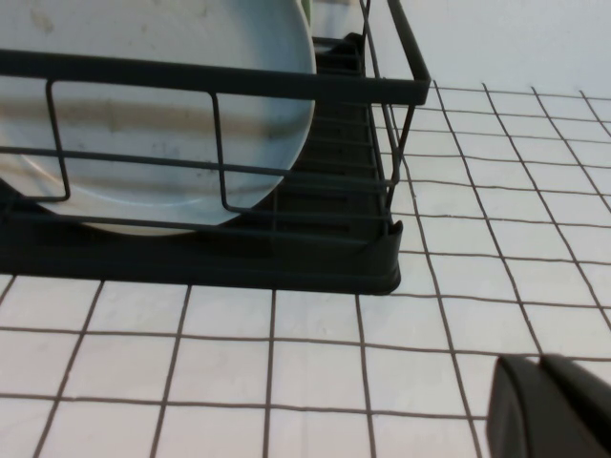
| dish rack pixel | x=240, y=259 |
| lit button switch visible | no |
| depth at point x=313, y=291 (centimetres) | 34.9 |
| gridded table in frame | yes |
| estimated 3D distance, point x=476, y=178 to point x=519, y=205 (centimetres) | 4.1 |
